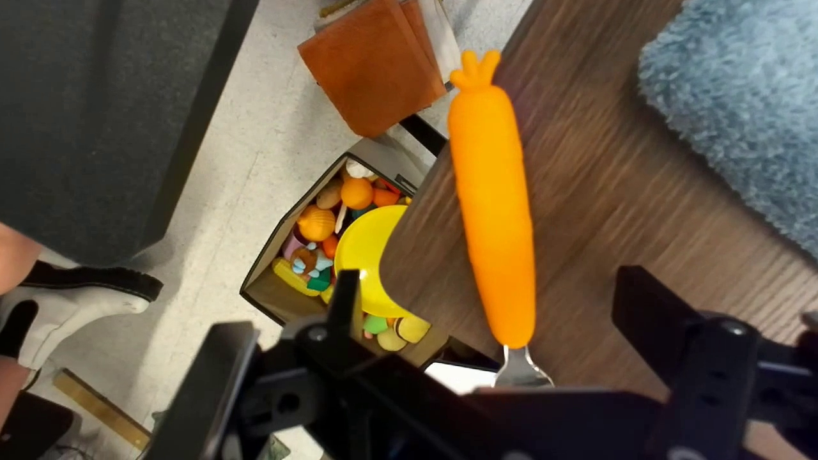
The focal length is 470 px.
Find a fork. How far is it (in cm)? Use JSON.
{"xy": [496, 210], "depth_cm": 14.5}
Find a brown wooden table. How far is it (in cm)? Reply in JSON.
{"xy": [581, 210], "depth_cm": 15.9}
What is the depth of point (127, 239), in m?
0.148
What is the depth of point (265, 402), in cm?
10.9
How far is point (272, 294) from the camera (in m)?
0.712
